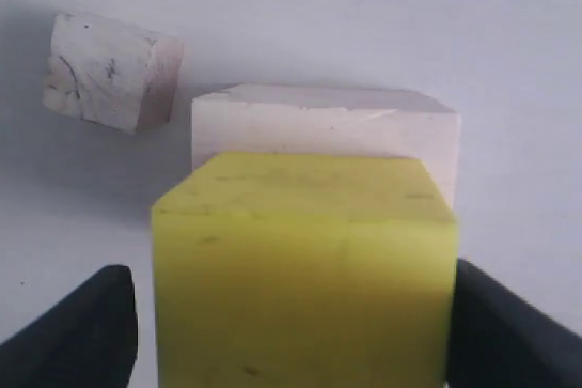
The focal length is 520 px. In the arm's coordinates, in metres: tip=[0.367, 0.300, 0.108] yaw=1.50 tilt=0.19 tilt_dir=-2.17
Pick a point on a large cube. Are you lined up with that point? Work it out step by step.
Large cube: at (304, 268)
Spot straight below the gripper: (284, 301)
Error right in the image ≈ 0.006 m
Error up in the image ≈ 0.017 m
Image right, in the arm's axes = (cos(yaw), sin(yaw)) = (cos(1.50), sin(1.50)) = (0.071, 0.997)
Image up, in the arm's axes = (-sin(yaw), cos(yaw)) = (-0.997, 0.071)
Move = error right × image right + error up × image up = 0.006 × (0.071, 0.997) + 0.017 × (-0.997, 0.071) = (-0.017, 0.007) m
Goal = tip + move = (0.367, 0.300) + (-0.017, 0.007) = (0.350, 0.307) m
Distance to move = √((-0.017)² + 0.007²) = 0.018 m
Lined up (within 0.02 m)? 0.018 < 0.02, so yes
